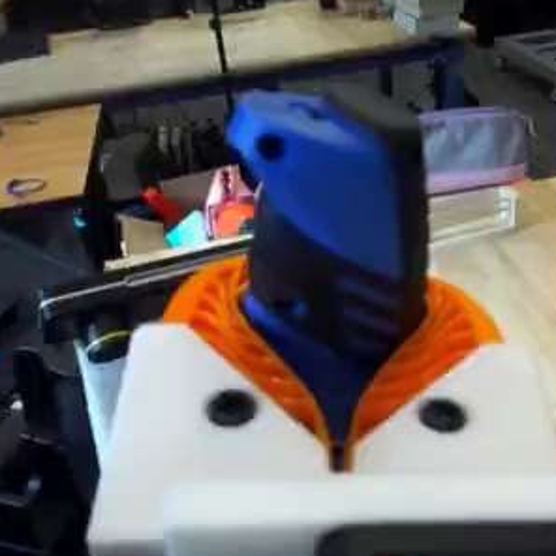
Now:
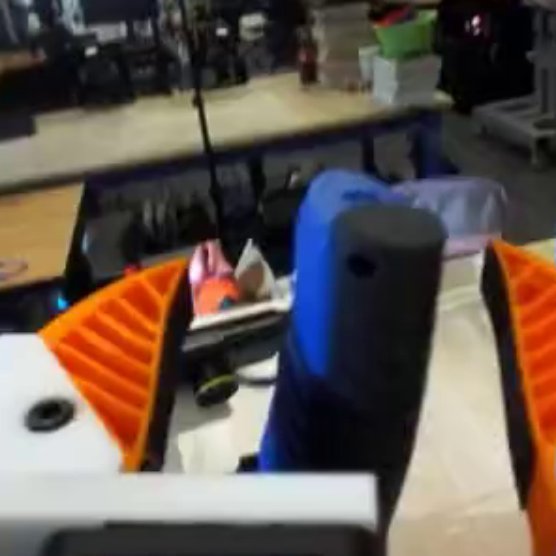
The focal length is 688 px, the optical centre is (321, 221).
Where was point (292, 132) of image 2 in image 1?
[309, 59]
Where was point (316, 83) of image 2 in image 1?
[336, 9]
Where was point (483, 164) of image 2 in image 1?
[504, 97]
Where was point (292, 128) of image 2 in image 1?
[310, 55]
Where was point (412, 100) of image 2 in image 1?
[434, 29]
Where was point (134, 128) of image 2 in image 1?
[150, 50]
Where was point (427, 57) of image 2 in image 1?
out of view
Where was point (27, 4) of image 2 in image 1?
out of view
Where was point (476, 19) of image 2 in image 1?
out of view
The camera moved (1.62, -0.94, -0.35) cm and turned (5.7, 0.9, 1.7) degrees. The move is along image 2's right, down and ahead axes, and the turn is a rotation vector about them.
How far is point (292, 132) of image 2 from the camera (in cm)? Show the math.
In image 1: (309, 59)
Lens distortion: small
With the camera's turn undone = (309, 59) rotated by (-5.7, -0.9, -1.7) degrees = (295, 130)
Parallax in x = 295 - 292 = 3 px, too small to triangulate
Depth by eye ~ 245.7 cm
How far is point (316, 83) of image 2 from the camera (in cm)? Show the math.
In image 1: (336, 9)
Lens distortion: small
With the camera's turn undone = (336, 9) rotated by (-5.7, -0.9, -1.7) degrees = (320, 82)
Parallax in x = 320 - 316 = 4 px, too small to triangulate
Depth by eye ~ 306.6 cm
